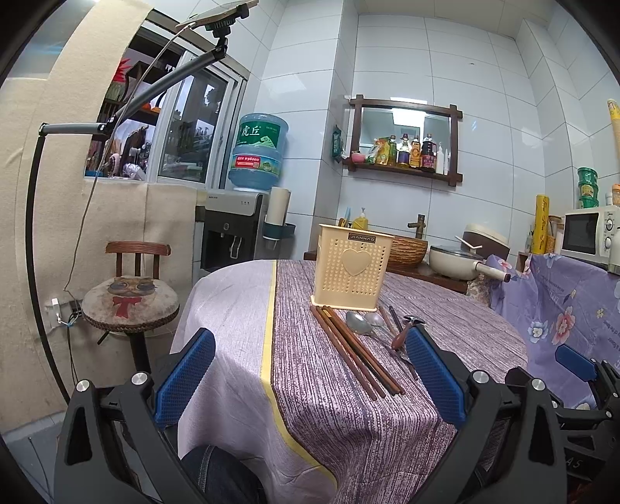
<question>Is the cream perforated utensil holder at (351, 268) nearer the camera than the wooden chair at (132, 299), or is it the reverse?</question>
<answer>cream perforated utensil holder</answer>
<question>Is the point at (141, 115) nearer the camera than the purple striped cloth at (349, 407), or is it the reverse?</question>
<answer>purple striped cloth at (349, 407)</answer>
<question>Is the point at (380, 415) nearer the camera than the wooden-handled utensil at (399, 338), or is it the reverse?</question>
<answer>point at (380, 415)</answer>
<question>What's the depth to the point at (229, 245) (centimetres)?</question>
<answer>108.1</answer>
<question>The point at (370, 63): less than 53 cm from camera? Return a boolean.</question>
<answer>False</answer>
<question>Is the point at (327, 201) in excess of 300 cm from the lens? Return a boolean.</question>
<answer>False</answer>
